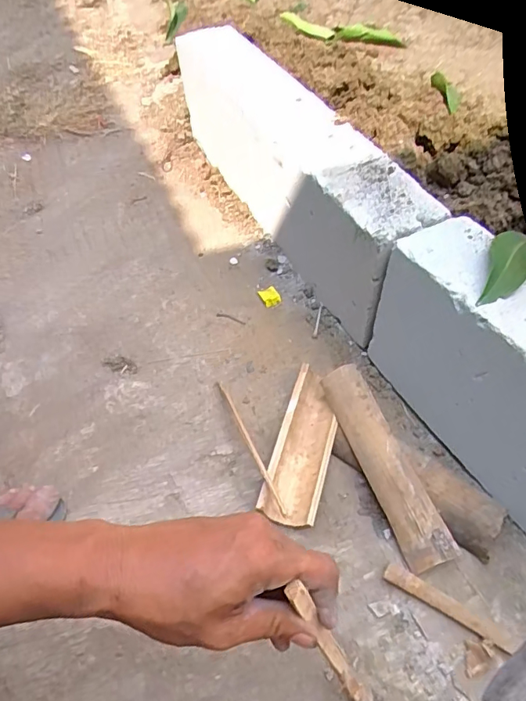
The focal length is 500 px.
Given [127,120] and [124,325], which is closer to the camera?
[124,325]

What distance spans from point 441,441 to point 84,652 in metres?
0.438

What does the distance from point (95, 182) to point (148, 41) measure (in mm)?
484

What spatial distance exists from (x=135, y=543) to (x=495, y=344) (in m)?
0.346

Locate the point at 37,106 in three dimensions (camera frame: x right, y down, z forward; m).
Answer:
(-0.469, -0.508, 1.035)

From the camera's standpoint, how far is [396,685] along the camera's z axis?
0.448m

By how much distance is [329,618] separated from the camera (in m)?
0.316

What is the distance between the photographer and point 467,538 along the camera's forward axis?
0.501 m

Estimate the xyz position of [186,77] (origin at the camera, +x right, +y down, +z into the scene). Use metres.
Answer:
(-0.142, -0.507, 0.927)

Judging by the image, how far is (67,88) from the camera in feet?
3.622

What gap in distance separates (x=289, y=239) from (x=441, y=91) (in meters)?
0.362

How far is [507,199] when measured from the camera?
58.1 centimetres

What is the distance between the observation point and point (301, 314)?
73.0 centimetres

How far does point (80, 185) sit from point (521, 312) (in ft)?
2.598

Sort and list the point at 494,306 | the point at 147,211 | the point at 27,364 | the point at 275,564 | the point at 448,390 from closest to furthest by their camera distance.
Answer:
the point at 275,564, the point at 494,306, the point at 448,390, the point at 27,364, the point at 147,211

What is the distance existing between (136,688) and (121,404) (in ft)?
1.059

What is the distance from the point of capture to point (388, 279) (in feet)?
1.820

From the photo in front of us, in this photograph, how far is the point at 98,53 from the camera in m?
1.125

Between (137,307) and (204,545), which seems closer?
(204,545)

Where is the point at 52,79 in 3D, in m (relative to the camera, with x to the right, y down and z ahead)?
(-0.457, -0.589, 1.083)

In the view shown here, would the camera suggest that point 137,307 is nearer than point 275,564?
No

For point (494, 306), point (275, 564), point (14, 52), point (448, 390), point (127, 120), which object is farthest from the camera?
point (14, 52)

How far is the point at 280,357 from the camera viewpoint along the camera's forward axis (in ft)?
2.227
